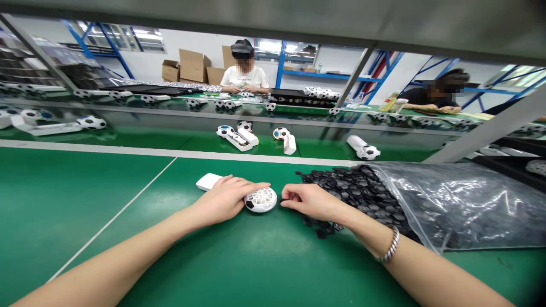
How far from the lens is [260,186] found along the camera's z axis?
25.4 centimetres

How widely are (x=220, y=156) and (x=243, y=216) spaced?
9.04 inches

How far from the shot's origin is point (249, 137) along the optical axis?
1.553ft

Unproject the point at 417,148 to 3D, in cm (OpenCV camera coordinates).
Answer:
(66.4, -2.8, 59.5)

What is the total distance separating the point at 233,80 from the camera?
49.88 inches

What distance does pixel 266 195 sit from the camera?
248 mm

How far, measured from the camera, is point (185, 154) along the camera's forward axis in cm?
40.0

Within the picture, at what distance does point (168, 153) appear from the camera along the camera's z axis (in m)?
0.399

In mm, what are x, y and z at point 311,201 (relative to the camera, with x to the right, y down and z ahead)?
(68, 101, 212)

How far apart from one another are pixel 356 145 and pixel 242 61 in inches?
47.22

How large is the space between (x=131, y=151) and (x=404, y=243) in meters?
0.659

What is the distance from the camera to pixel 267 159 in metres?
0.398

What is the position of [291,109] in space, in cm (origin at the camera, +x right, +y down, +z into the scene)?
(18.9, -50.2, 115.2)

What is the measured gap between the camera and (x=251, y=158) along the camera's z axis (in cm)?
39.5

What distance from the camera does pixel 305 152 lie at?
1371mm

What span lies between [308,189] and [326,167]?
8.16 inches

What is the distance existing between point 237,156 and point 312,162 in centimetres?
22.5
